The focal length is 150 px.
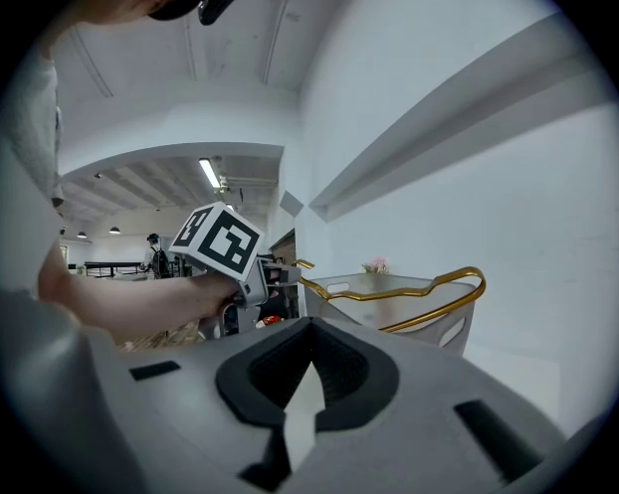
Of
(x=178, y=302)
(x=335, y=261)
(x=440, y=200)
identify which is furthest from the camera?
(x=335, y=261)

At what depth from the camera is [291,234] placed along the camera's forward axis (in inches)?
93.93

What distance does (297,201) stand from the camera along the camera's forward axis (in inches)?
48.71

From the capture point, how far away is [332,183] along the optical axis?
0.821 m

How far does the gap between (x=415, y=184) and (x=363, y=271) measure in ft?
1.334

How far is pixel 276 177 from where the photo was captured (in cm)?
341.4

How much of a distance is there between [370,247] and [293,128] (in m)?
1.440

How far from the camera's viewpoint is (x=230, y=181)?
119.36 inches

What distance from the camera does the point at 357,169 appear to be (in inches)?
26.31

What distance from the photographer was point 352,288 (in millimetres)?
504

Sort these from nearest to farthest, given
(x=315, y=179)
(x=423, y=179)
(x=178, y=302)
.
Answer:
(x=178, y=302) → (x=423, y=179) → (x=315, y=179)

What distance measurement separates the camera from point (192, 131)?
1.003 meters

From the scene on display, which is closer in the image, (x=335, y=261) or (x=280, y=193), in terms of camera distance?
(x=335, y=261)

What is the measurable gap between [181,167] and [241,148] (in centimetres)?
344.4

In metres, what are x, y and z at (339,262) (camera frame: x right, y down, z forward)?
(0.219, 0.115, 1.066)

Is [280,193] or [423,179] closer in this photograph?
[423,179]

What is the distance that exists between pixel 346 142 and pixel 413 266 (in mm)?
635

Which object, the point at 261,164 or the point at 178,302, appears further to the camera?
the point at 261,164

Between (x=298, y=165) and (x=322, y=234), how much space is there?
2.137 feet

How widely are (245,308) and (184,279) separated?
0.079 m

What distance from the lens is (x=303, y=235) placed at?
1.289m

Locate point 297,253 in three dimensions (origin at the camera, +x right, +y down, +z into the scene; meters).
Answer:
(-0.125, 0.070, 1.503)

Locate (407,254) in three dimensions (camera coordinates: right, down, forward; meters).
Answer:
(0.393, 0.033, 0.539)
